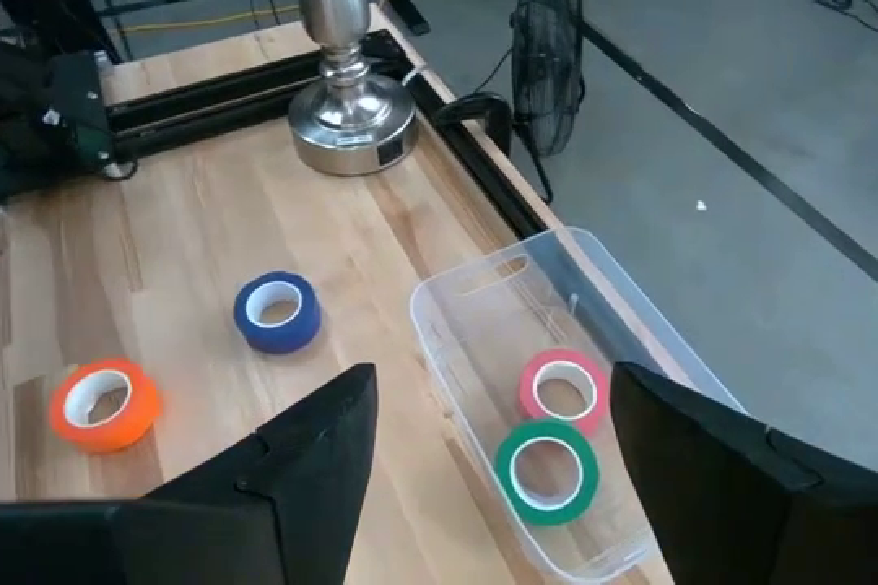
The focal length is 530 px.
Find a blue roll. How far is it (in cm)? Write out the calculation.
Position in the image: (285, 335)
Edge pixels: (238, 326), (315, 300)
Apparent size = sqrt((315 - 238)^2 + (326 - 300)^2) = 81 px
True size ≈ 5.9 cm
Depth = focal length * true size / apparent size = 530 * 5.9 / 81 = 38.6 cm
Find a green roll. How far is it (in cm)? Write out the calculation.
Position in the image: (542, 511)
Edge pixels: (524, 422), (572, 518)
Apparent size = sqrt((572 - 524)^2 + (518 - 422)^2) = 107 px
True size ≈ 6.0 cm
Depth = focal length * true size / apparent size = 530 * 6.0 / 107 = 29.7 cm
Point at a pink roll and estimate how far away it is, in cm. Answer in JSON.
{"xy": [556, 364], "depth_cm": 36.4}
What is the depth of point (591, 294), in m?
0.386
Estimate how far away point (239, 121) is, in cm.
55.4
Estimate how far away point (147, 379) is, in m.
0.370
